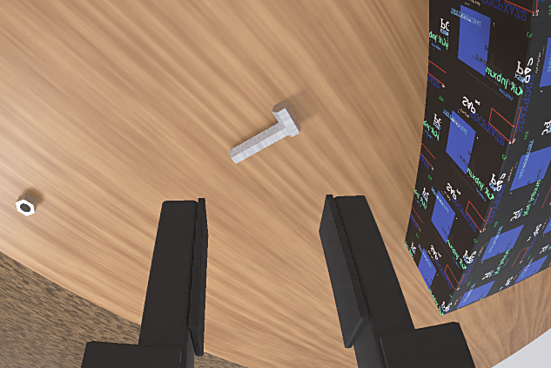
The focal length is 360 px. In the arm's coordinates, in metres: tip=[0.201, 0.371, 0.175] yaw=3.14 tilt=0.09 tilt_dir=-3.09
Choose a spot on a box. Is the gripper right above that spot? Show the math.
Box: pixel (504, 129)
Where the gripper would land: (232, 86)
Gap right in the picture ~ 0.118 m
Gap up in the picture ~ 0.011 m (measured parallel to the ground, though from here the point appears below the landing spot)
Picture right, in the arm's axes = (cos(yaw), sin(yaw)) = (cos(3.14), sin(3.14)) = (-1.000, 0.002)
Picture up, in the arm's axes = (-sin(yaw), cos(yaw)) = (-0.002, -1.000)
Move = gap right * picture right + gap up * picture up = 0.118 * (-1.000, 0.002) + 0.011 * (-0.002, -1.000) = (-0.118, -0.011) m
New position = tip + move = (0.201, 0.371) + (-0.118, -0.011) = (0.083, 0.360) m
Length of the move = sqrt((-0.118)**2 + (-0.011)**2) = 0.119 m
Lined up (within 0.02 m)? 0.119 >= 0.02, so no
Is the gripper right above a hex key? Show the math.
Hex key: pixel (269, 134)
Where the gripper would land: (232, 86)
Gap right in the picture ~ 0.019 m
Gap up in the picture ~ -0.026 m
Picture right, in the arm's axes = (cos(yaw), sin(yaw)) = (cos(3.14), sin(3.14)) = (-1.000, 0.002)
Picture up, in the arm's axes = (-sin(yaw), cos(yaw)) = (-0.002, -1.000)
Move = gap right * picture right + gap up * picture up = 0.019 * (-1.000, 0.002) + (-0.026) * (-0.002, -1.000) = (-0.019, 0.026) m
New position = tip + move = (0.201, 0.371) + (-0.019, 0.026) = (0.182, 0.397) m
Length of the move = sqrt((-0.019)**2 + 0.026**2) = 0.032 m
Lined up (within 0.02 m)? 0.032 >= 0.02, so no
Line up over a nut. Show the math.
Nut: pixel (24, 207)
Where the gripper would land: (232, 86)
Gap right in the picture ~ -0.144 m
Gap up in the picture ~ -0.069 m
Picture right, in the arm's axes = (cos(yaw), sin(yaw)) = (cos(3.14), sin(3.14)) = (-1.000, 0.002)
Picture up, in the arm's axes = (-sin(yaw), cos(yaw)) = (-0.002, -1.000)
Move = gap right * picture right + gap up * picture up = -0.144 * (-1.000, 0.002) + (-0.069) * (-0.002, -1.000) = (0.144, 0.069) m
New position = tip + move = (0.201, 0.371) + (0.144, 0.069) = (0.345, 0.440) m
Length of the move = sqrt(0.144**2 + 0.069**2) = 0.160 m
Lined up already (within 0.02 m)? 0.160 >= 0.02, so no
